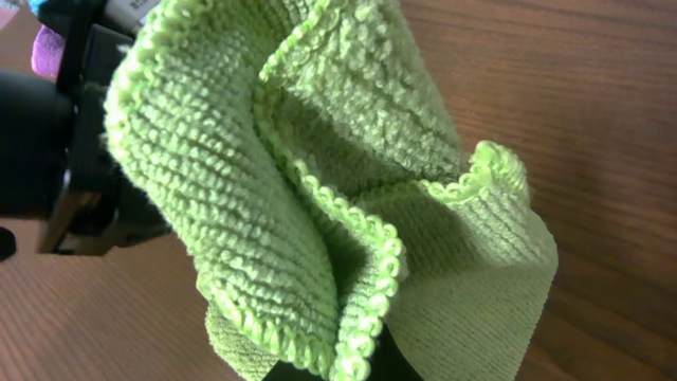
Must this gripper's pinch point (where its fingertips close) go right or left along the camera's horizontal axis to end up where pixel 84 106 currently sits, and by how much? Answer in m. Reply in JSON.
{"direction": "left", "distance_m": 0.078}

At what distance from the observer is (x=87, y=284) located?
0.270 m

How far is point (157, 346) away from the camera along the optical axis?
8.89 inches

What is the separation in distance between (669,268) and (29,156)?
25.8cm

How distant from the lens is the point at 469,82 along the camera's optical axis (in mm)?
228

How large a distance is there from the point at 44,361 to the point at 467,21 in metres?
0.400

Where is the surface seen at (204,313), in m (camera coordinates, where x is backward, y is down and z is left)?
(-0.224, 0.082, 0.086)

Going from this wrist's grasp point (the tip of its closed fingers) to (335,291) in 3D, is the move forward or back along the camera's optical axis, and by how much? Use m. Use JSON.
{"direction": "back", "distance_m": 0.018}

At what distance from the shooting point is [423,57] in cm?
24.9

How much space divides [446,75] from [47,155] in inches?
8.74

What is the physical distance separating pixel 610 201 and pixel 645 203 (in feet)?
0.045

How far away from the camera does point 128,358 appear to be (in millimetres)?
230

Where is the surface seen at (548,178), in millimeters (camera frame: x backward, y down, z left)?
(-186, -6, -116)

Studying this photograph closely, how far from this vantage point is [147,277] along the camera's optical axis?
0.828 ft

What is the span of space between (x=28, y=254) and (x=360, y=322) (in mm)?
375

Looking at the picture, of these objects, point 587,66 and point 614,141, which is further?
point 587,66

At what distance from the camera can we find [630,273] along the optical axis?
0.157 meters

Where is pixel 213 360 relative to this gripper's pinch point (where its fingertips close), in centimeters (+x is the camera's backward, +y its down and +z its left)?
(-11.4, 7.0, 7.5)

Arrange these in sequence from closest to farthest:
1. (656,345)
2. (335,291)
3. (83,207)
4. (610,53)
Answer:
(335,291)
(83,207)
(656,345)
(610,53)

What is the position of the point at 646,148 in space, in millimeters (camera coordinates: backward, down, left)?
(-176, -21, -161)

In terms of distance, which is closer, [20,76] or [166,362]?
[20,76]

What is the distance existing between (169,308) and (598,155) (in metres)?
0.279

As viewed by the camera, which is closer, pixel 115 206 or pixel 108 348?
pixel 115 206

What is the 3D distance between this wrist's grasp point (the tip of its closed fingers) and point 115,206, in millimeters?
84

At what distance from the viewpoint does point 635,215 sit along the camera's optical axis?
0.165m

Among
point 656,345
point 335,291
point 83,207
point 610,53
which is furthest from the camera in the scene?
point 610,53

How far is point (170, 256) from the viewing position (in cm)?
25.3
